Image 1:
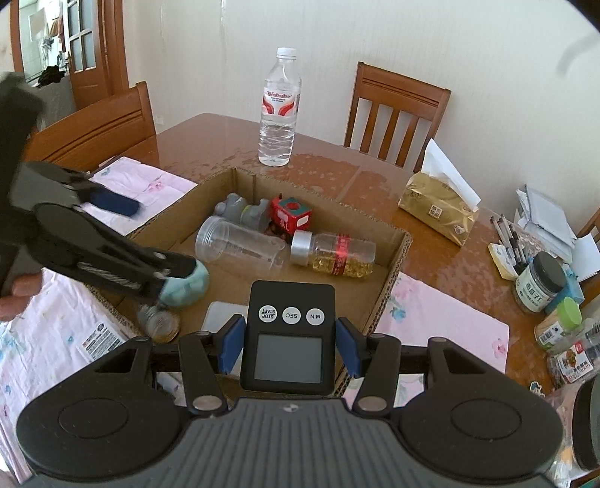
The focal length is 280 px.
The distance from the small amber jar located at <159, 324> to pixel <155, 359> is 6.8 in.
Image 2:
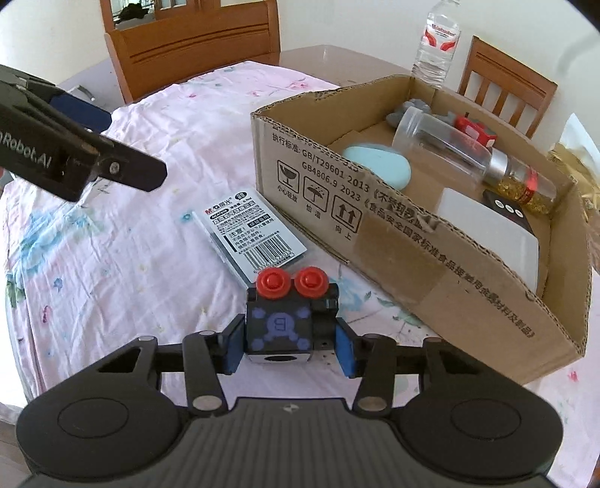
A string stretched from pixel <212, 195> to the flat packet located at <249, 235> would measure 2.4 in.
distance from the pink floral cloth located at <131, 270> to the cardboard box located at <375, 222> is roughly 6.6 in
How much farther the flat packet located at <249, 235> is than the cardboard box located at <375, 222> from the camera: 1.9 in.
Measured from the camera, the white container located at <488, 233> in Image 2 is 5.6 in away.
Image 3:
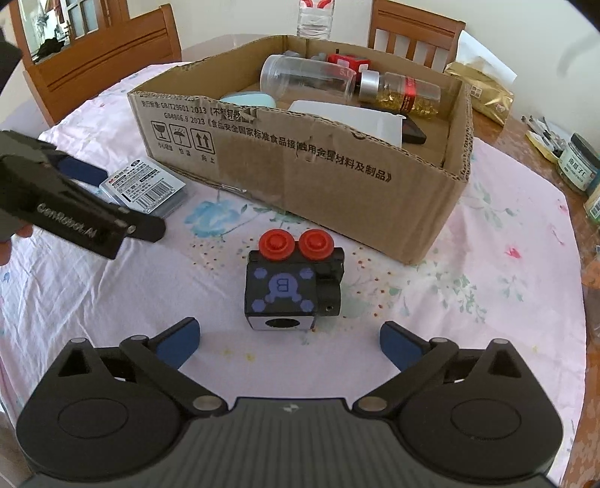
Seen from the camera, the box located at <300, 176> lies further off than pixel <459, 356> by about 3.2 in.
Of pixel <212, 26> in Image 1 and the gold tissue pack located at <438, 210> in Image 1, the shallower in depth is the gold tissue pack located at <438, 210> in Image 1.
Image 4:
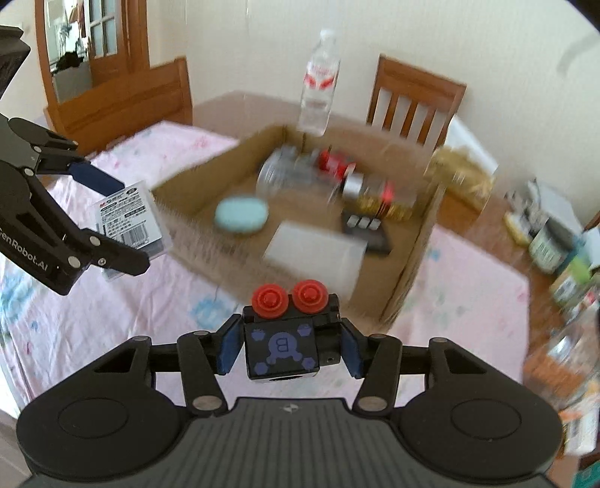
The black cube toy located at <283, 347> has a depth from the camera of 4.7 in.
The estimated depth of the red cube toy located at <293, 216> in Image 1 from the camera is 12.2 in.
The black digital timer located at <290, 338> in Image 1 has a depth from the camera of 4.9 in.
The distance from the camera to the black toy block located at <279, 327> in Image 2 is 4.8 in.
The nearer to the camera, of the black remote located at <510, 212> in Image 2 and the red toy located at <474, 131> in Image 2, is the black remote.
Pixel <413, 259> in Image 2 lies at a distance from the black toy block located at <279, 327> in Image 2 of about 3.0 in.
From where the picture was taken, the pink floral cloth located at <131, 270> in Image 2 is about 7.1 in away.
